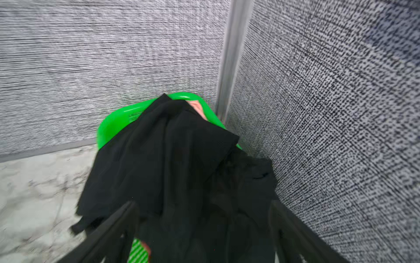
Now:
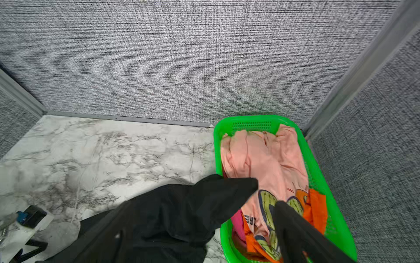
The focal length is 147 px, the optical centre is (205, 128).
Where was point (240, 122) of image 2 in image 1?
[126, 123]
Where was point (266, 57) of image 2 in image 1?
[127, 28]
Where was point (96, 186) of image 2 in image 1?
out of view
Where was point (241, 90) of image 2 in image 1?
[120, 82]
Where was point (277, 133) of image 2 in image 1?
hidden
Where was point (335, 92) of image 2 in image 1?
[224, 66]
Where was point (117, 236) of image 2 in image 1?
on the gripper
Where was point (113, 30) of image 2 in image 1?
out of view
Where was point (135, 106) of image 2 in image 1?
out of view
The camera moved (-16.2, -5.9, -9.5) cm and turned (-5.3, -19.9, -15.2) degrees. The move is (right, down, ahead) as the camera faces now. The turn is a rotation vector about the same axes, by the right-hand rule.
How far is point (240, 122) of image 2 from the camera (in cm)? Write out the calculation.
In image 1: (126, 123)
Lens distortion: small
With the camera's turn undone = (126, 123) rotated by (5.3, 19.9, 15.2) degrees = (188, 98)
Shift in x = 188 - 240 = -52 px
Pixels from centre = 188 - 205 = -17 px
Depth = (focal length * move right - pixels from centre * move ahead) / shift = (147 * (-16.2) - (-17) * (-9.5)) / (-52) = (-2381.4 - 161.5) / (-52) = -2542.9 / (-52) = 48.9 cm
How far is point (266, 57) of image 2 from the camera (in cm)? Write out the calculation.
In image 1: (127, 28)
Lens distortion: small, but non-square pixels can throw off triangulation
Estimated depth ≈ 40.0 cm
